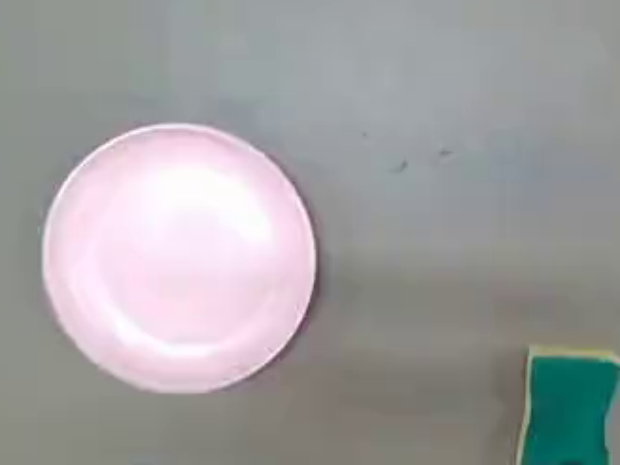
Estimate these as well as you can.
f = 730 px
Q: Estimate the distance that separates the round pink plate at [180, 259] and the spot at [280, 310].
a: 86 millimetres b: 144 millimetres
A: a
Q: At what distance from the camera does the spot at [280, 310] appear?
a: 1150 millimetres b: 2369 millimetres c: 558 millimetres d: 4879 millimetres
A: c
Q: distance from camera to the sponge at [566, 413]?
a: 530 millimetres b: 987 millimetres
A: a
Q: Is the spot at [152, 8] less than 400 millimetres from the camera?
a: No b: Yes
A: a
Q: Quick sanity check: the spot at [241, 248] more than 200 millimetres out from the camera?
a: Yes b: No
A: a
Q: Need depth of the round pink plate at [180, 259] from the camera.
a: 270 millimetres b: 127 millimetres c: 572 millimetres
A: c
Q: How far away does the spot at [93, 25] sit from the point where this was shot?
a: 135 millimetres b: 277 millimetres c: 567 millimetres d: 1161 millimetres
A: c
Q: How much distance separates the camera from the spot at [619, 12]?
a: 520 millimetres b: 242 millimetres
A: a
